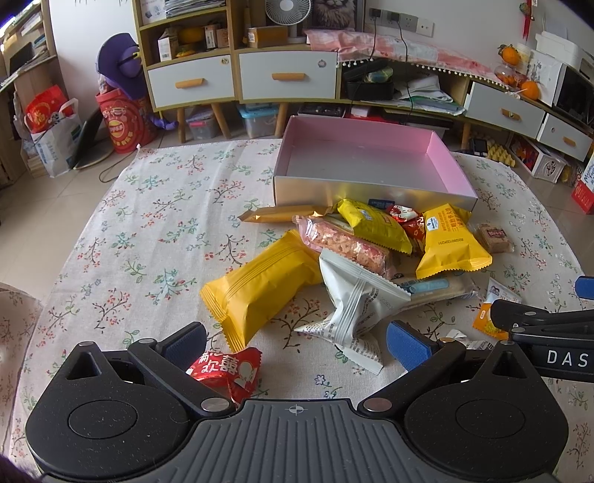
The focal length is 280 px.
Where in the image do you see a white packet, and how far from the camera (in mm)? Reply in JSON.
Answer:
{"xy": [356, 308], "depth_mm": 188}

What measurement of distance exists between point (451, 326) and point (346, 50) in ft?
3.215

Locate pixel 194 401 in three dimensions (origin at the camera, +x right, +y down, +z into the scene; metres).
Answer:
(-0.027, 0.037, 0.061)

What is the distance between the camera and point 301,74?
0.868m

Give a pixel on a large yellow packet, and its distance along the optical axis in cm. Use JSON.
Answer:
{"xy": [260, 286], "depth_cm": 21.8}

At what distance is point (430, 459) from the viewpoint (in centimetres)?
3.9

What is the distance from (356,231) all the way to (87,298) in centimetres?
30.4

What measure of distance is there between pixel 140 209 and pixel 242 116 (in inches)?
37.32

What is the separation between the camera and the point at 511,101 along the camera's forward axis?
784 mm

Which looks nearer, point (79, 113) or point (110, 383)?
point (110, 383)

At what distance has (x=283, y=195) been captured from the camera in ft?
1.032

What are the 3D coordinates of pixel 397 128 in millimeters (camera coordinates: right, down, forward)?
(172, -220, 418)

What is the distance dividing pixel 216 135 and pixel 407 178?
1.022 m

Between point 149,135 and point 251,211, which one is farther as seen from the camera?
point 149,135

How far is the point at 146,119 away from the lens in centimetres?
107.7

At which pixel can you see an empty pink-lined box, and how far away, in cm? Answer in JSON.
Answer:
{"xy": [444, 156], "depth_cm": 37.2}

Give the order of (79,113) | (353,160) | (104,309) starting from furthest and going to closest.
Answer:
(79,113) > (353,160) > (104,309)

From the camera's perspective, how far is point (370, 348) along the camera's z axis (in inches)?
8.16

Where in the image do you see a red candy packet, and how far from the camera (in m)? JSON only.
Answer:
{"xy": [227, 372], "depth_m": 0.177}

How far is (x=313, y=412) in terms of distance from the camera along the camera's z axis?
0.058 m

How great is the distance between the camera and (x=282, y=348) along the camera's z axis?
0.737ft
